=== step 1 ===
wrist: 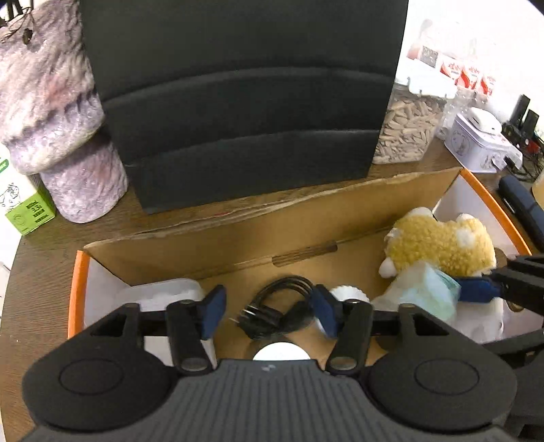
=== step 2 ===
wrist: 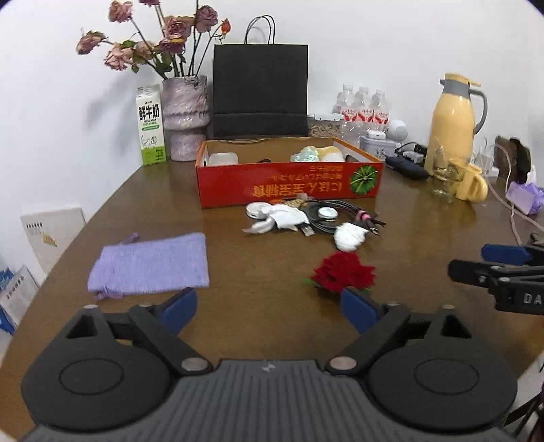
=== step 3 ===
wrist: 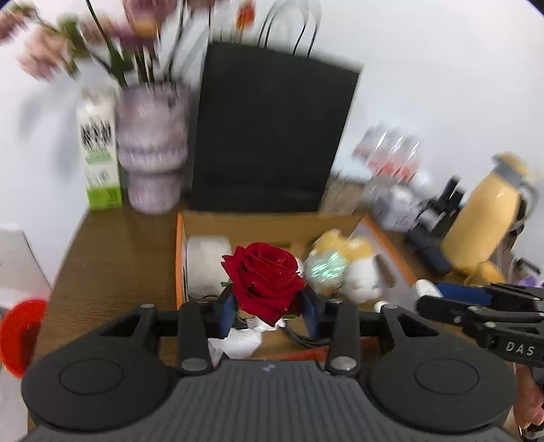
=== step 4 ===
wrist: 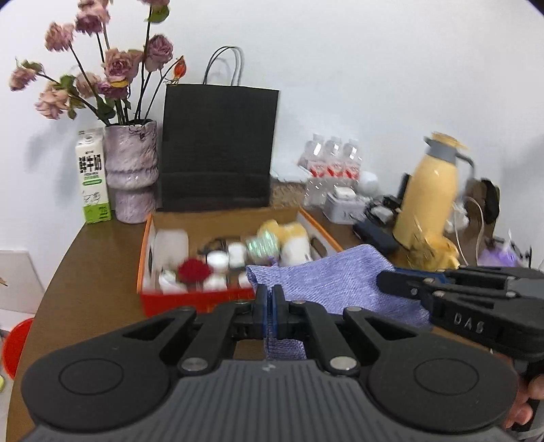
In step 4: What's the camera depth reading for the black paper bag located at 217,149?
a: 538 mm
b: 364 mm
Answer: a
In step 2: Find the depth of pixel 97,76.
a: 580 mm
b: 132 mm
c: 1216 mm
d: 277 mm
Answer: a
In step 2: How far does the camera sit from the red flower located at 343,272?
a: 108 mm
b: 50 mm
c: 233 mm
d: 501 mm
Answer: c
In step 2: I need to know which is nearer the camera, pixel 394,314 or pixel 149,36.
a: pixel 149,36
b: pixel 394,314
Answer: b
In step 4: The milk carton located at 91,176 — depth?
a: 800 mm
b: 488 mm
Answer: b
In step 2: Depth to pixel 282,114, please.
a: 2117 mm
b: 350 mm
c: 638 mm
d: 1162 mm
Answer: c
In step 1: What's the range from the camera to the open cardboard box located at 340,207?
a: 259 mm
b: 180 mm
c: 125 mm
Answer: b
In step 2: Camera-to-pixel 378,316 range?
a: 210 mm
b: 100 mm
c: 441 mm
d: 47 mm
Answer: b
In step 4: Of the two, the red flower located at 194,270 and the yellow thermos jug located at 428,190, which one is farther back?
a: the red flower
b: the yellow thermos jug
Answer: b
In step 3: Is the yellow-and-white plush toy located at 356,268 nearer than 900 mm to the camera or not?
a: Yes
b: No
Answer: a
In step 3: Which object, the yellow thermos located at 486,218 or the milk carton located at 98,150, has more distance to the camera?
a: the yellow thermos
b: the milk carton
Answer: a
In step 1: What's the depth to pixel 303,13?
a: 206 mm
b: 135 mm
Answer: b
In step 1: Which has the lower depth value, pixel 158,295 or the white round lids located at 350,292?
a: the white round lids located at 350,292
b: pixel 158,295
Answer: b
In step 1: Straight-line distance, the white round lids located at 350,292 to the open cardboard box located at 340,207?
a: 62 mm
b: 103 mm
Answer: a
